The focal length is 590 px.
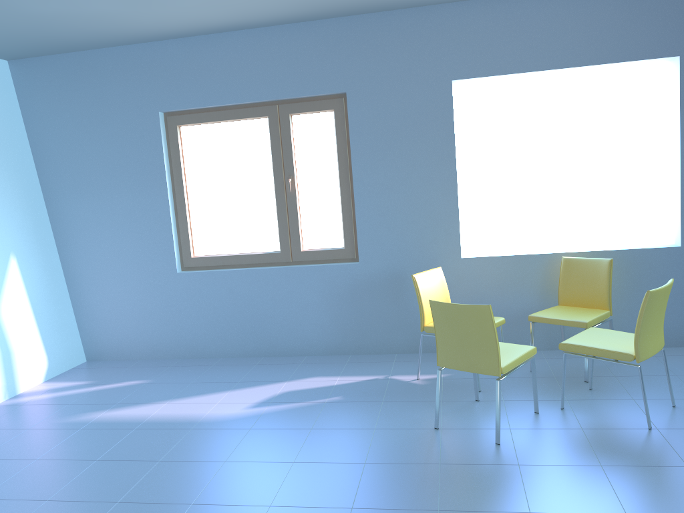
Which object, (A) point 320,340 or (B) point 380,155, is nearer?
(B) point 380,155

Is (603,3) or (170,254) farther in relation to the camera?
(170,254)

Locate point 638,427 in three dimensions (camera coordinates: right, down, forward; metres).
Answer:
(1.49, 0.86, 2.97)

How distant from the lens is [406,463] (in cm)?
279

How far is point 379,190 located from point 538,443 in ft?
7.06

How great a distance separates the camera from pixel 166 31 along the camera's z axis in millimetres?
4269

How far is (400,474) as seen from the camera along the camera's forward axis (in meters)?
2.69

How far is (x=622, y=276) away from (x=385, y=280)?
1.67 m

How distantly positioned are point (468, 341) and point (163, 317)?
2799mm

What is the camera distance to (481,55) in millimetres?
4112

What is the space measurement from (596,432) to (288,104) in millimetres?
3017

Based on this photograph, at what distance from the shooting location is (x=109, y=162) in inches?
186

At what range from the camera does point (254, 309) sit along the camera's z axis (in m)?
4.67

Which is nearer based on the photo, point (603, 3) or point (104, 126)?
point (603, 3)

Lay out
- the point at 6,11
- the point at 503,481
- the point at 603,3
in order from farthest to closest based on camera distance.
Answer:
the point at 603,3 > the point at 6,11 > the point at 503,481

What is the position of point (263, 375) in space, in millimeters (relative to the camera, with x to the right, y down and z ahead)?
(-563, 855, 4249)

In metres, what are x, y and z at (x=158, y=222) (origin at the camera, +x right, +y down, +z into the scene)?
(-1.46, -0.27, 4.71)

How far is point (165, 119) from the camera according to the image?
15.3 feet

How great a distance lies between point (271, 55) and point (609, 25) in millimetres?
2342

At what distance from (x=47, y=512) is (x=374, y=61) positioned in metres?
3.38

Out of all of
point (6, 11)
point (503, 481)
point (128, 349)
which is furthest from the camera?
point (128, 349)

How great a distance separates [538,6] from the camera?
13.1 ft

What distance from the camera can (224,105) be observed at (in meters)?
4.54
